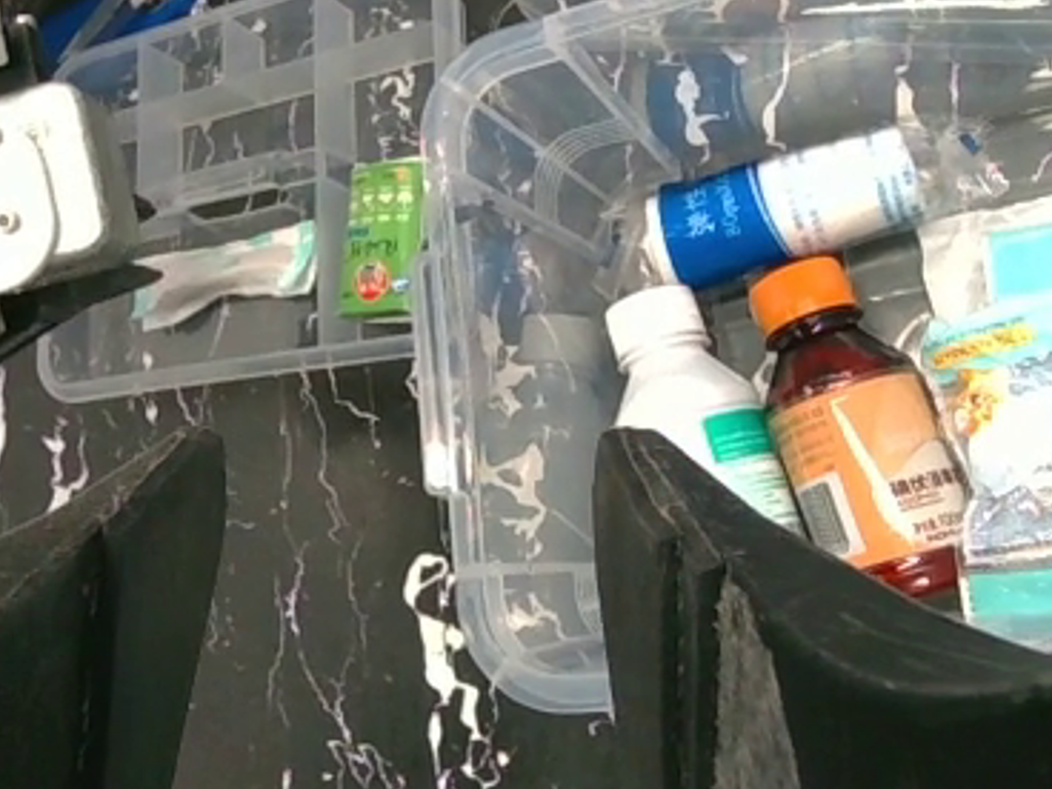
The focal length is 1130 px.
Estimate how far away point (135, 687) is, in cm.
10.5
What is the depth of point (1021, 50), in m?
0.301
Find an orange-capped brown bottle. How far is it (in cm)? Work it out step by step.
Position in the image: (881, 498)
Edge pixels: (781, 459), (930, 403)
Apparent span = √((930 − 781)² + (459 − 403)²) = 159 px
Physical span ≈ 4.3 cm
Distance = focal length × physical span / apparent span = 1130 × 4.3 / 159 = 30.6 cm
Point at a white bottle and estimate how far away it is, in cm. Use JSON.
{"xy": [684, 395], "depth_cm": 33.0}
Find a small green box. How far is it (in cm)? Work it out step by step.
Position in the image: (387, 190)
Edge pixels: (376, 317), (390, 160)
Apparent span = √((390 − 376)² + (317 − 160)²) = 158 px
Physical span ≈ 5.8 cm
Distance = focal length × physical span / apparent span = 1130 × 5.8 / 158 = 41.5 cm
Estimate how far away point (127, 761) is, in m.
0.102
